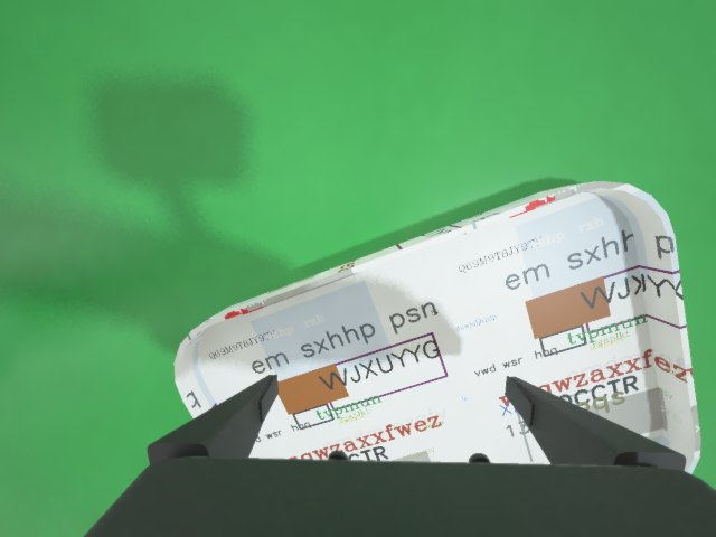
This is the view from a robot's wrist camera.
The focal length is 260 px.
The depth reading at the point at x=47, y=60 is 11.9 centimetres.
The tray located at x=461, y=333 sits 13.8 centimetres from the camera.
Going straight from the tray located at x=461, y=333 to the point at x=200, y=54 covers 18.5 centimetres.
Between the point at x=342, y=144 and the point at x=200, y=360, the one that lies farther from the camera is the point at x=200, y=360.
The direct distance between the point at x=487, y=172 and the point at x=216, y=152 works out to 13.2 centimetres.
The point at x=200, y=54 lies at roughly 11.6 centimetres from the camera.
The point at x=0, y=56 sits 11.9 centimetres from the camera.
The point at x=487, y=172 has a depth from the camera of 12.3 centimetres.
